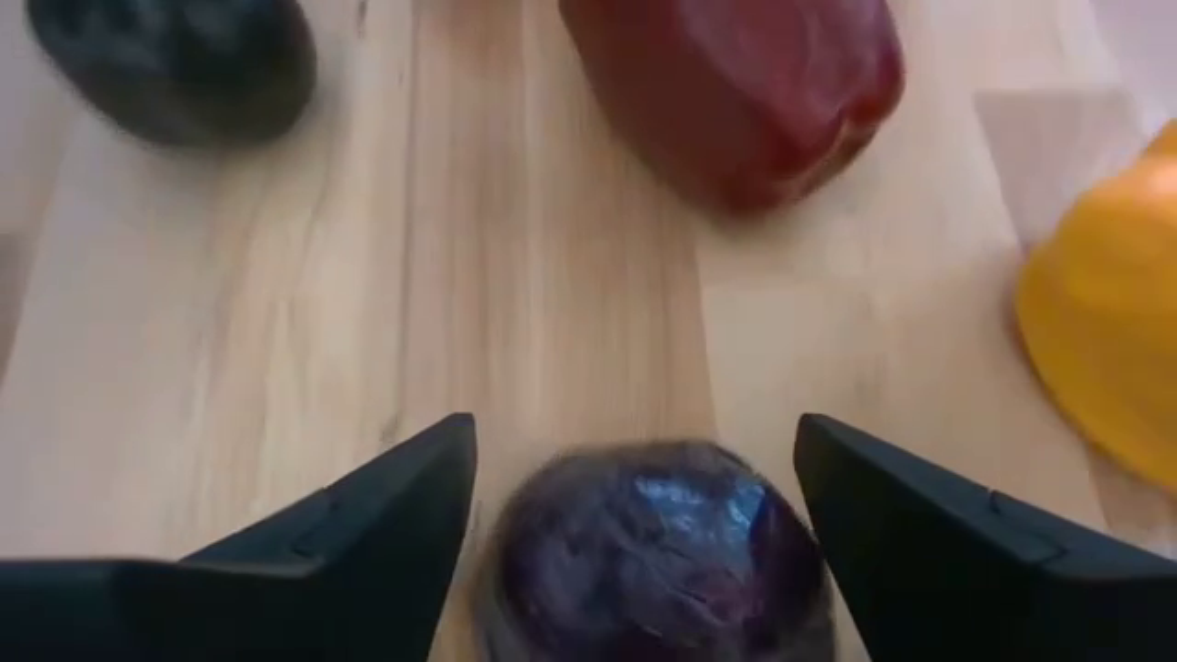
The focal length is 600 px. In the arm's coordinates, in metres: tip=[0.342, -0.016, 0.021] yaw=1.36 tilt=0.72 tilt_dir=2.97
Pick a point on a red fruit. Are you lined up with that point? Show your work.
Red fruit: at (749, 85)
Where the gripper would land if lowered vertically: (644, 452)
Gap right in the image ≈ 0.022 m
Gap up in the image ≈ 0.069 m
Image right, in the arm's axes = (cos(yaw), sin(yaw)) = (cos(1.36), sin(1.36)) = (0.209, 0.978)
Image up, in the arm's axes = (-sin(yaw), cos(yaw)) = (-0.978, 0.209)
Move = gap right × image right + gap up × image up = 0.022 × (0.209, 0.978) + 0.069 × (-0.978, 0.209) = (-0.063, 0.036) m
New position = tip + move = (0.342, -0.016) + (-0.063, 0.036) = (0.279, 0.020) m
Length of the move = √((-0.063)² + 0.036²) = 0.073 m
Lined up (within 0.02 m)? 0.073 ≥ 0.02, so no
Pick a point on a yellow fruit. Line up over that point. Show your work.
Yellow fruit: at (1097, 285)
Where the gripper would land if lowered vertically: (644, 452)
Gap right in the image ≈ 0.088 m
Gap up in the image ≈ 0.029 m
Image right, in the arm's axes = (cos(yaw), sin(yaw)) = (cos(1.36), sin(1.36)) = (0.209, 0.978)
Image up, in the arm's axes = (-sin(yaw), cos(yaw)) = (-0.978, 0.209)
Move = gap right × image right + gap up × image up = 0.088 × (0.209, 0.978) + 0.029 × (-0.978, 0.209) = (-0.010, 0.092) m
New position = tip + move = (0.342, -0.016) + (-0.010, 0.092) = (0.332, 0.076) m
Length of the move = √((-0.010)² + 0.092²) = 0.093 m
Lined up already (within 0.02 m)? 0.093 ≥ 0.02, so no
